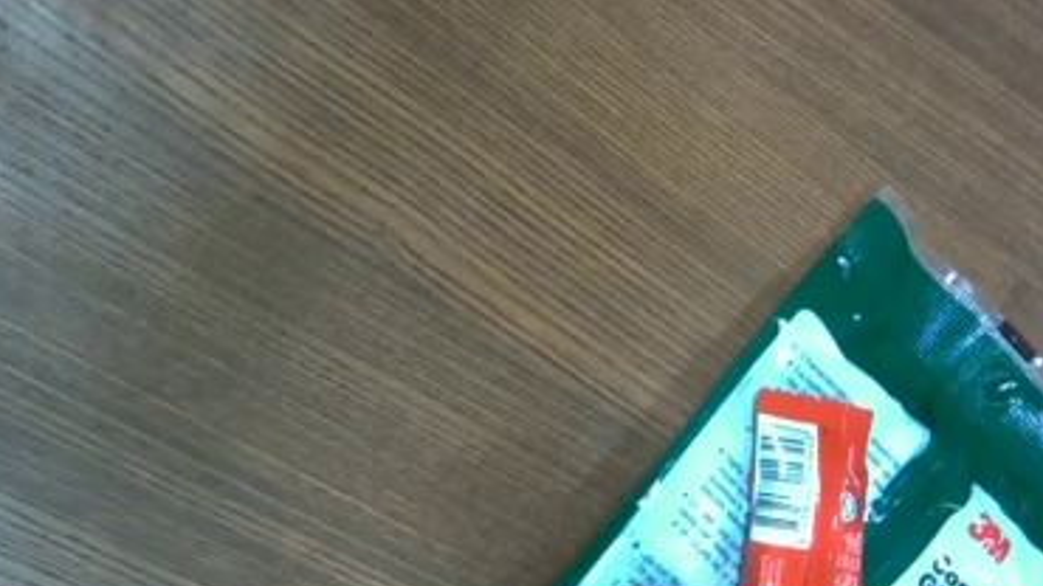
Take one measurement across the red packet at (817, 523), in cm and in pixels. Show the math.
Physical size ~ 2.9 cm
Edge pixels: (750, 518), (865, 528)
Size in the image = sqrt((865 - 750)**2 + (528 - 518)**2) = 115 px
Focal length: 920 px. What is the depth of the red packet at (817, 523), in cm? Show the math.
Depth = focal length * physical size / size in the image = 920 * 2.9 / 115 = 23.2 cm
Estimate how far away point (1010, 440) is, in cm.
26.3
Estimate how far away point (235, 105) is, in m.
0.225
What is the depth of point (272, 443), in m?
0.228
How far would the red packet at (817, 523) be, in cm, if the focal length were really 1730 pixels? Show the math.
Depth = focal length * physical size / size in the image = 1730 * 2.9 / 115 = 43.6 cm
